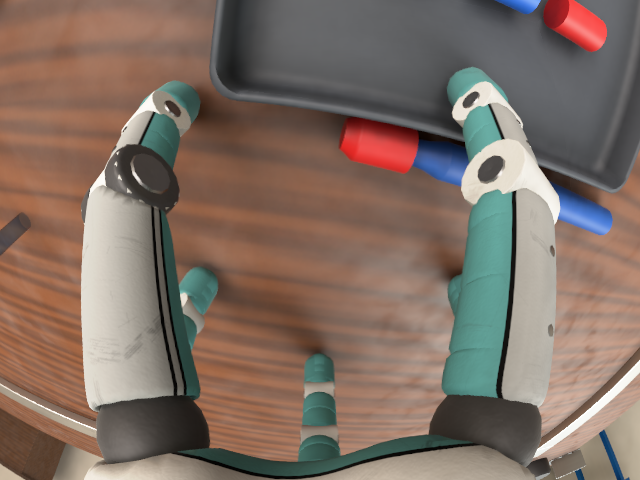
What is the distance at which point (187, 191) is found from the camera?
136 mm

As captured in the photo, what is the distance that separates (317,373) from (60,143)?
18.7cm

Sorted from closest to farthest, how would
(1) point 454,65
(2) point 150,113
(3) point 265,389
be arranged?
1. (2) point 150,113
2. (1) point 454,65
3. (3) point 265,389

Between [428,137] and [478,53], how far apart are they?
0.134 feet

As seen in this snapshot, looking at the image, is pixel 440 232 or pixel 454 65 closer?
pixel 454 65

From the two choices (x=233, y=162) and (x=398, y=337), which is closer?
(x=233, y=162)

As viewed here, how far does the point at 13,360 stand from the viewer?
9.88 inches

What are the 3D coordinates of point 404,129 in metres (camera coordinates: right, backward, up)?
(0.030, -0.108, 0.040)

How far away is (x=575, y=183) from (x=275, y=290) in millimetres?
172

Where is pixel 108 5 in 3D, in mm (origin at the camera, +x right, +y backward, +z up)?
(-87, -87, 97)

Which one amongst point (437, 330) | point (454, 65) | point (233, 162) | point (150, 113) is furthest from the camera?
point (437, 330)

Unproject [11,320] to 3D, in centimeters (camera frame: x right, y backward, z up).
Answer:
(-30.0, -20.3, -7.8)

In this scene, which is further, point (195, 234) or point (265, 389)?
point (265, 389)

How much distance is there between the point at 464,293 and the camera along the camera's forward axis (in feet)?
0.169

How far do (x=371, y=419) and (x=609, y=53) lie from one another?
31.2 cm

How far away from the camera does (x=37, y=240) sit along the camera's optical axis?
151 mm

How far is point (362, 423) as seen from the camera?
261 mm

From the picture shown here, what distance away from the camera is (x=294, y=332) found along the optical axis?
18.7 centimetres

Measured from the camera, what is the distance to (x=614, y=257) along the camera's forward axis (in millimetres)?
157

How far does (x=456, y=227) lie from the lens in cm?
14.6

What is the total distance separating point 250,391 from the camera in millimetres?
228

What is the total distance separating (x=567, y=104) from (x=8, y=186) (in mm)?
301

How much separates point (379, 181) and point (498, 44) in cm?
7.6
